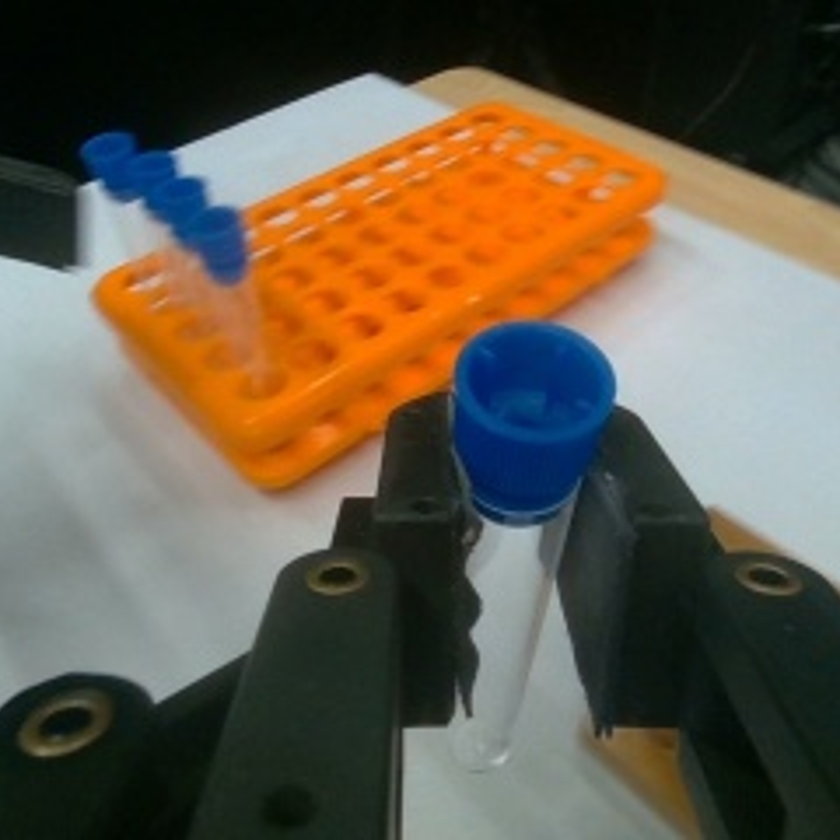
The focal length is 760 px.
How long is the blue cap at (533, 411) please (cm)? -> approx. 2 cm
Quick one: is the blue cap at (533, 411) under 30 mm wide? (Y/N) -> Y
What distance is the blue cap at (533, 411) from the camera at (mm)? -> approx. 85 mm
